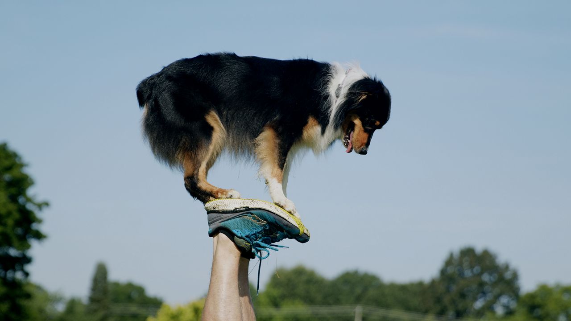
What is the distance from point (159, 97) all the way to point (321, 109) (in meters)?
1.50

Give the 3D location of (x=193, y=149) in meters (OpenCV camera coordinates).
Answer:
(-0.76, -0.09, 5.79)

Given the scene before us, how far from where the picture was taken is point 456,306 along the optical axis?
69500 mm

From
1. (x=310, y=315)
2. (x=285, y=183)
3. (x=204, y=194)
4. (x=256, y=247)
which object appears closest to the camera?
(x=256, y=247)

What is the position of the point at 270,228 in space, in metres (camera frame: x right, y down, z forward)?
(-0.09, 0.39, 4.00)

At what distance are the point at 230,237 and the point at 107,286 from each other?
64.0 meters

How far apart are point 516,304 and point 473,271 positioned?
5175mm

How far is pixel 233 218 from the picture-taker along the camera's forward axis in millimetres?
3791

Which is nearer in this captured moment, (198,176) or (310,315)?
(198,176)

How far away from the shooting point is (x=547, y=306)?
5991 cm

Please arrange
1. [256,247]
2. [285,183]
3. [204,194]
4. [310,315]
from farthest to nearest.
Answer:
[310,315] → [285,183] → [204,194] → [256,247]

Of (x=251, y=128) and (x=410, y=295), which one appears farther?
(x=410, y=295)

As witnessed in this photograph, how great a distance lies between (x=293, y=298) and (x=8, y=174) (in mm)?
41037

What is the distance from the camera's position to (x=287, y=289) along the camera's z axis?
7006cm

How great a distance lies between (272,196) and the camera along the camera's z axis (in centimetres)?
584

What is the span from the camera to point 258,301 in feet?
223

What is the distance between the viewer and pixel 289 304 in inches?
2616

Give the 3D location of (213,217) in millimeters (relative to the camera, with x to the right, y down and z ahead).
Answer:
(-396, 314, 3865)

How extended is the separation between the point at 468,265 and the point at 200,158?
228 ft

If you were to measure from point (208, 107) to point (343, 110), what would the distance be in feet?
4.18

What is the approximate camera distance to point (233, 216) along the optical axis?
12.5 feet

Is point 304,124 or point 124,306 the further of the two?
point 124,306

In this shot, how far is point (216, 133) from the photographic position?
6.01 metres
